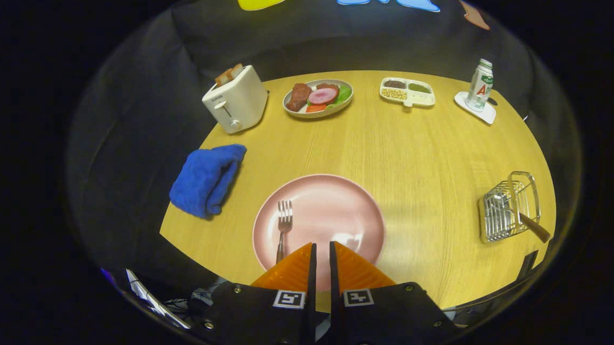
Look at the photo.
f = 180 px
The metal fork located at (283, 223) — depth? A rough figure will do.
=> 279 mm.
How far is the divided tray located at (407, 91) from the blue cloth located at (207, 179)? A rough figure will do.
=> 578 mm.
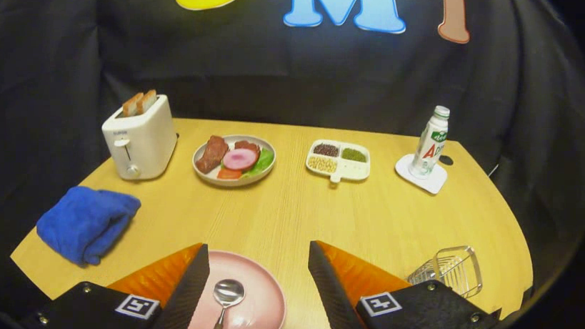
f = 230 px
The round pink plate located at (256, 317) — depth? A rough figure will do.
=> 247 mm.
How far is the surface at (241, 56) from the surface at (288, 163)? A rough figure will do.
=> 422 mm.
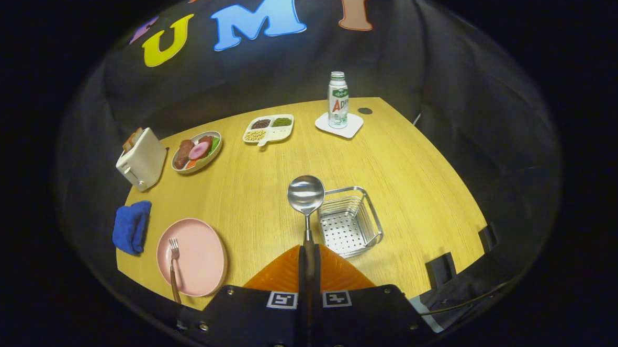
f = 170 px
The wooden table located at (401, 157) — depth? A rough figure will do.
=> 421 mm.
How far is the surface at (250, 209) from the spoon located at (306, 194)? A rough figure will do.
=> 206 mm.
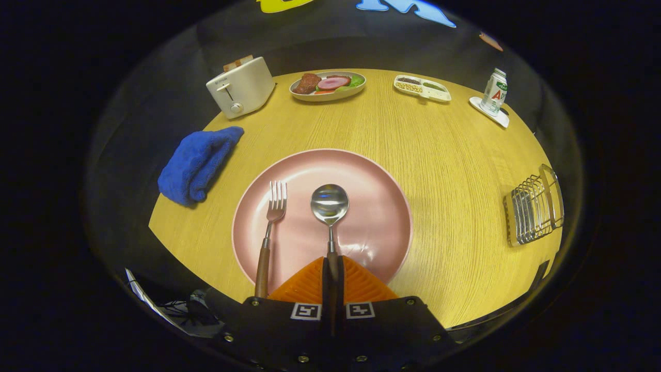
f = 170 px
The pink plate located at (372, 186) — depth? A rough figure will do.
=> 202 mm.
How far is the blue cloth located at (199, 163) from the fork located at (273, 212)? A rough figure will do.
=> 173 mm.
